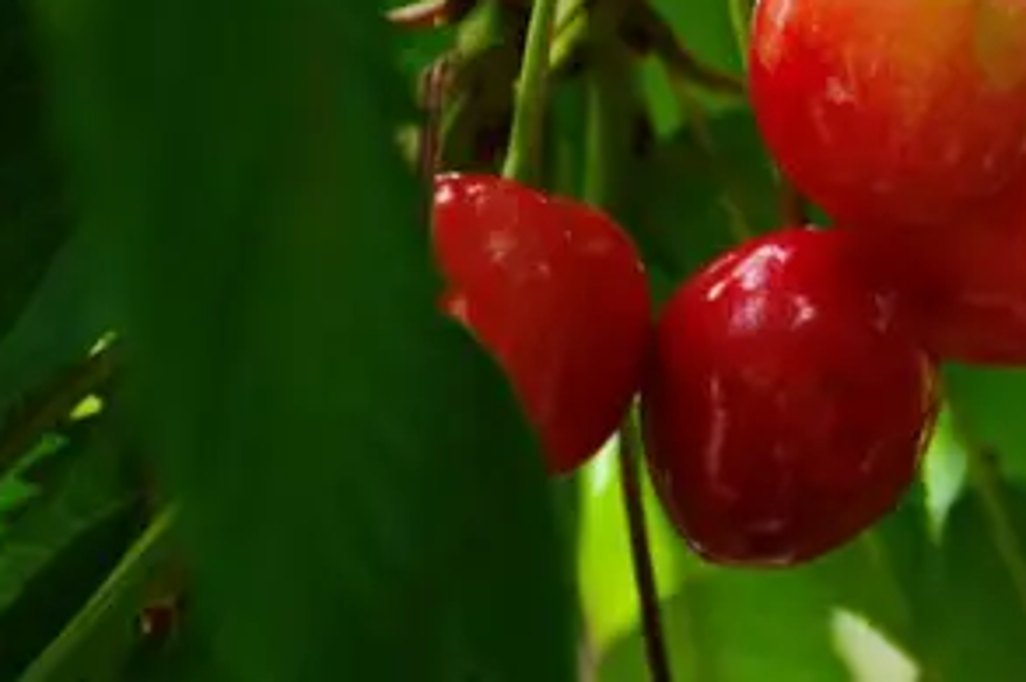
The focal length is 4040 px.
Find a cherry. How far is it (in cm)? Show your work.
Position in the image: (786, 403)
Endpoints: (758, 564), (810, 232)
Apparent span = √((810 - 758)² + (564 - 232)²) = 336 px
Real span ≈ 2.2 cm
Depth = focal length × real span / apparent span = 4040 × 2.2 / 336 = 26.5 cm
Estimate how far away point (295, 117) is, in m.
0.20
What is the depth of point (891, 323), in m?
0.26
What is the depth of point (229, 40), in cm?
19.2
